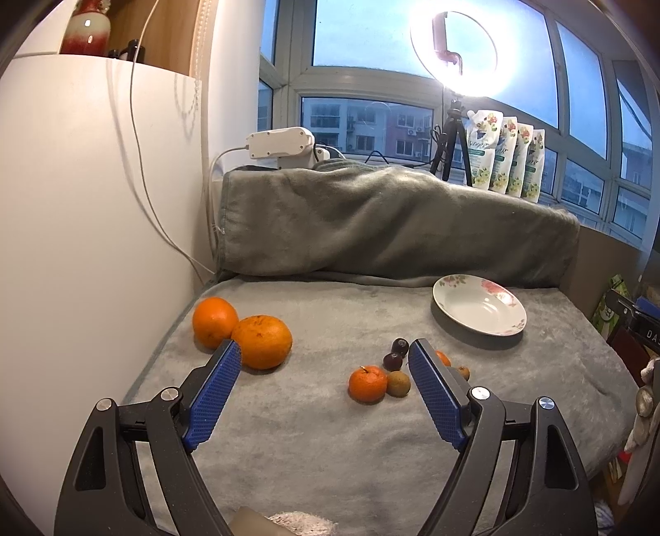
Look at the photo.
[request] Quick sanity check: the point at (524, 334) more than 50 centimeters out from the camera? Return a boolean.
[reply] false
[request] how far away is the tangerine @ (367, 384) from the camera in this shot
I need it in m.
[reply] Somewhere near 0.240 meters.
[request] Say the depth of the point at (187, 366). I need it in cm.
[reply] 26.9 centimeters.
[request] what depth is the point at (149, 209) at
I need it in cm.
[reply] 27.5 centimeters from the camera.
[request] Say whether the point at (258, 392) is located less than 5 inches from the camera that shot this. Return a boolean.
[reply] false
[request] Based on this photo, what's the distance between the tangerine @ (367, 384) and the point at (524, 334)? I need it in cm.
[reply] Roughly 31.2 centimeters in a straight line.
